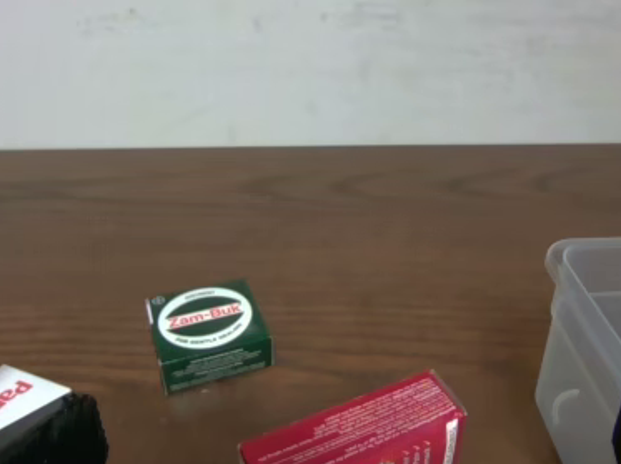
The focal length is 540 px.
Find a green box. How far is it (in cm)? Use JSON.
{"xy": [212, 336], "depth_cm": 31.3}
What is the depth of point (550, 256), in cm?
26.2
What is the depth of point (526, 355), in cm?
34.3
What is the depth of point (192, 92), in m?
0.58
